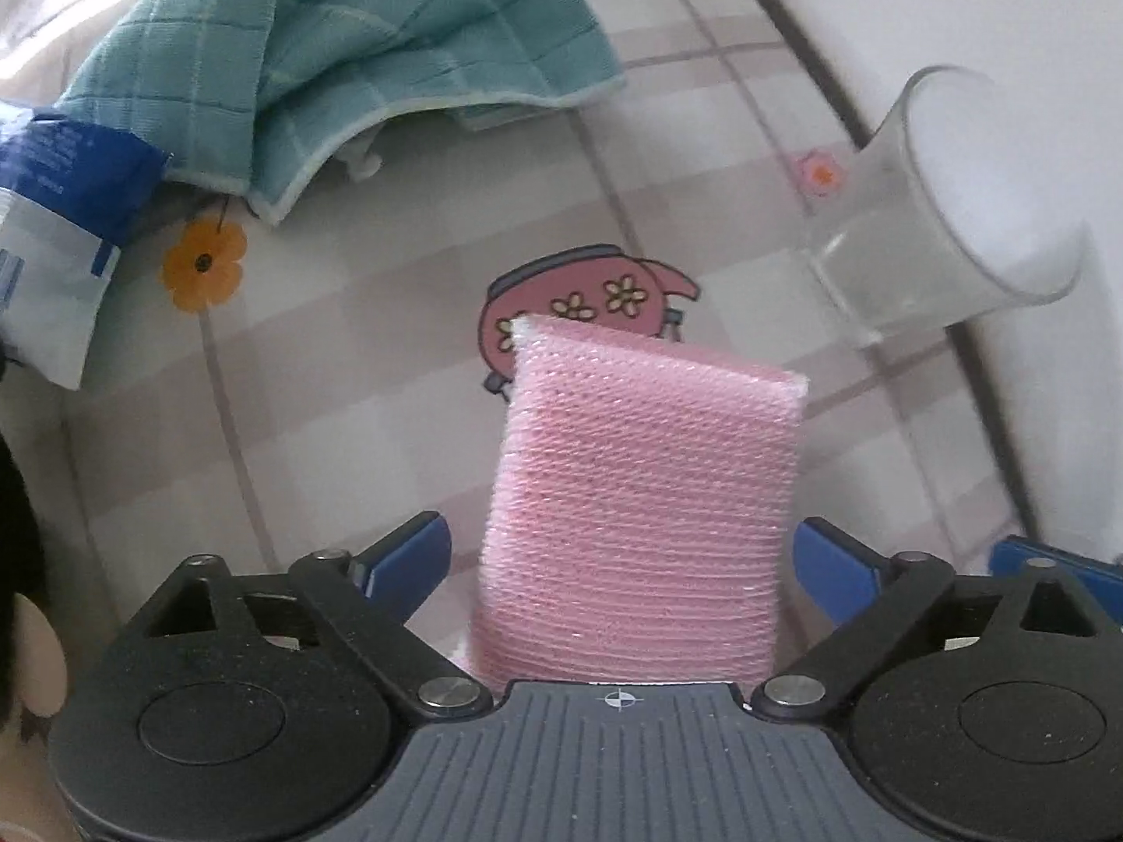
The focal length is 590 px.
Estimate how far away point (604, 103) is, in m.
0.193
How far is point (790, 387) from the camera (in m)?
0.137
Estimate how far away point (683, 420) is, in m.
0.130
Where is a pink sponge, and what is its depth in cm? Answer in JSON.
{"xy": [635, 531], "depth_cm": 12.4}
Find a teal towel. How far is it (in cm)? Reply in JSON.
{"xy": [363, 7], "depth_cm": 14.4}
